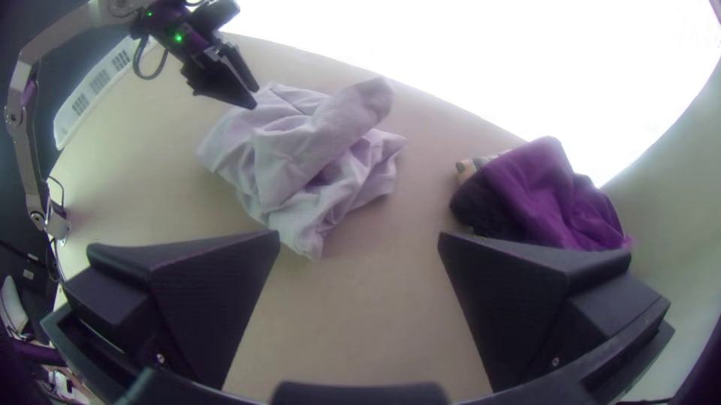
Query: How much farther off is the spot at (210, 194) than the shirt at pixel (300, 150)?
A) 6.4 cm
B) 3.5 cm
Result: A
Query: distance from camera to the spot at (166, 138)?
A) 25.2 cm
B) 39.1 cm
Result: B
Query: Range to the spot at (363, 292)?
A) 13.4 cm
B) 29.8 cm
C) 20.0 cm
Result: B
Query: I want to know how far the spot at (484, 90) is from the camera.
A) 113.0 cm
B) 61.0 cm
Result: B
